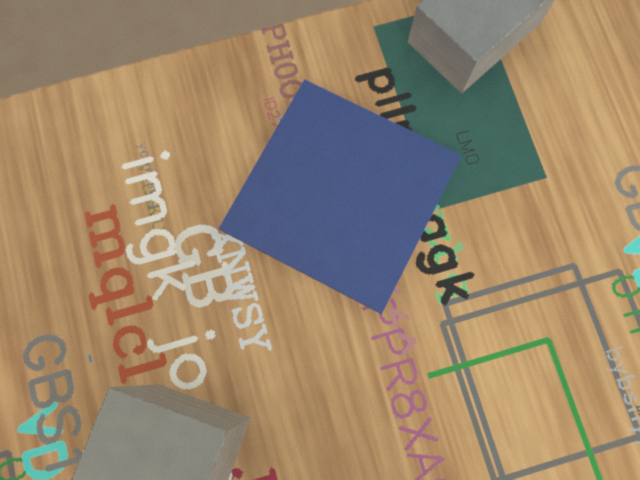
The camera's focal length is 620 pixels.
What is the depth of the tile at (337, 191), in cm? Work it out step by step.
True span ≈ 7.8 cm
Opposite edges: (261, 153), (421, 234)
Apparent span = √((421 - 261)² + (234 - 153)²) = 179 px
Depth = focal length × true span / apparent span = 620 × 7.8 / 179 = 27.0 cm
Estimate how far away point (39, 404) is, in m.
0.25
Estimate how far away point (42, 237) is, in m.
0.27
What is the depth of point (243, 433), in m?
0.24
